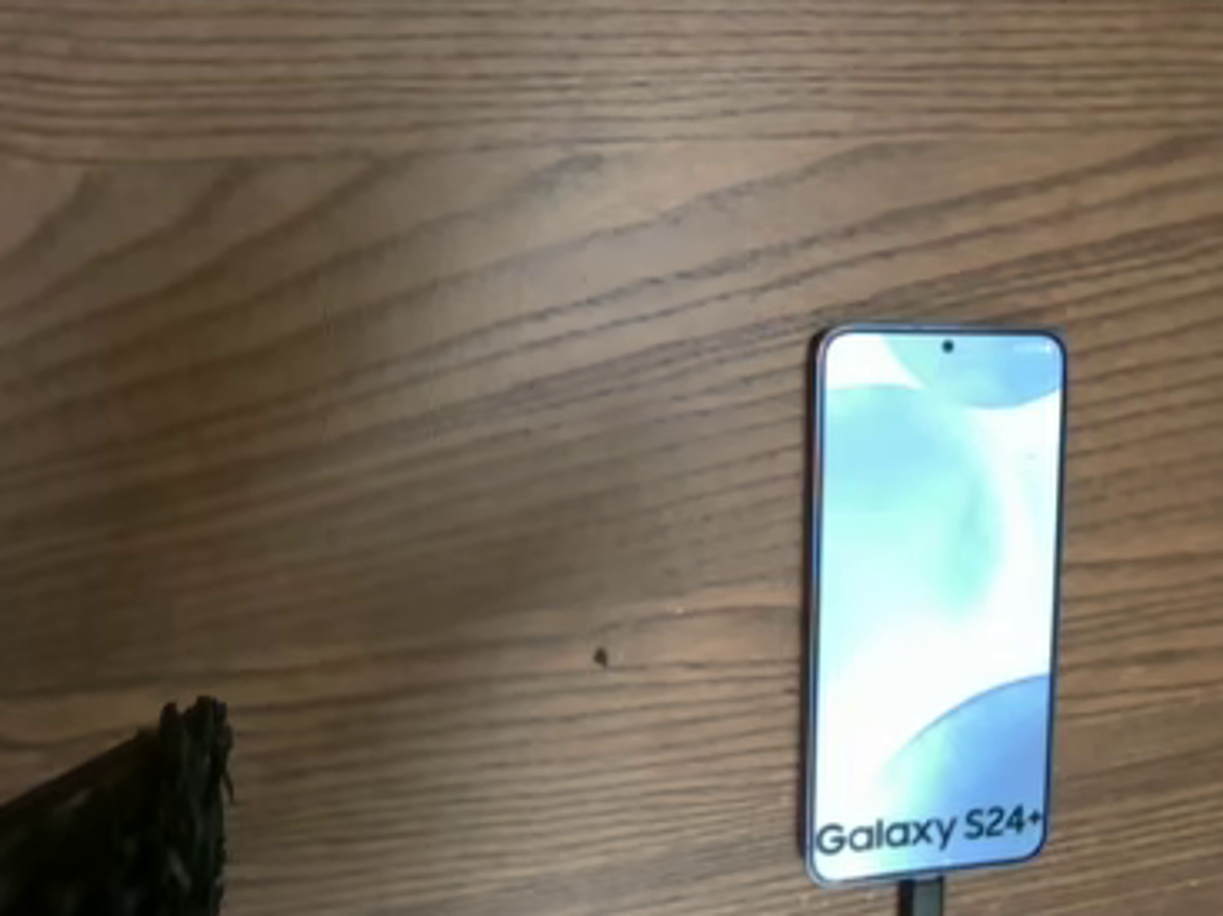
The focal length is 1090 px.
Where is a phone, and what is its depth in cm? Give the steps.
Position in the image: (934, 537)
Opposite edges: (925, 873), (941, 327)
Size in the image = √((941 - 925)² + (873 - 327)²) = 546 px
Actual size ≈ 15.7 cm
Distance from the camera = focal length · actual size / size in the image = 1090 · 15.7 / 546 = 31.3 cm
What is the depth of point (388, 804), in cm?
28.0
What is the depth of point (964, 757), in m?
0.312
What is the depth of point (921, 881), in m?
0.316
